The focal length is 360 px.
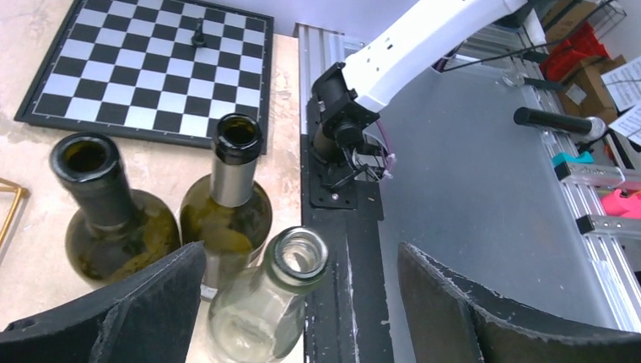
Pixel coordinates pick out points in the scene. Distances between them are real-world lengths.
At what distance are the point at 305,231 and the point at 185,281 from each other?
0.063m

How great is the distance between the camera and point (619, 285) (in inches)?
23.85

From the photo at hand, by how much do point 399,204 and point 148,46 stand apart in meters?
0.462

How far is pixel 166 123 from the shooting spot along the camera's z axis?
506 mm

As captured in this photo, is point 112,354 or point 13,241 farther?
point 13,241

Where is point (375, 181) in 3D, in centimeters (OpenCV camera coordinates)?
(8.7, 0.1, 57.4)

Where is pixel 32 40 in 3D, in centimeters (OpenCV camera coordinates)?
(-42.8, -21.0, 53.8)

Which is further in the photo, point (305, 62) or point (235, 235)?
point (305, 62)

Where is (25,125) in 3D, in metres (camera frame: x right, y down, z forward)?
(-0.385, -0.073, 0.470)

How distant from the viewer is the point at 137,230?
234 millimetres

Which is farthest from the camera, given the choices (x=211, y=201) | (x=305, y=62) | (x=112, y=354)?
(x=305, y=62)

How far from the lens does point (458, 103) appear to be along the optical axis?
730 mm

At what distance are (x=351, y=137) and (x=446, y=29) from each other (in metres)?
0.164

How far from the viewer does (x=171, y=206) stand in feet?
1.544

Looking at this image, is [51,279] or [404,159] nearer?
[51,279]

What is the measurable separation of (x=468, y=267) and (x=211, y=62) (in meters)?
0.513

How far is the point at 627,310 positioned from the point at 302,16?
0.762 meters

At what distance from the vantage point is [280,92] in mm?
623

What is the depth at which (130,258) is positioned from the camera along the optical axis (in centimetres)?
23.9

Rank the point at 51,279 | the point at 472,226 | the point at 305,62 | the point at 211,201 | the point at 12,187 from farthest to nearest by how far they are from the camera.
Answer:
the point at 305,62
the point at 472,226
the point at 12,187
the point at 51,279
the point at 211,201

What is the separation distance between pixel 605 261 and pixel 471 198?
0.882 feet

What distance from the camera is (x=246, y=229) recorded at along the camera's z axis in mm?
276

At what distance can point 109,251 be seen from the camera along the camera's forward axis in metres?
0.231
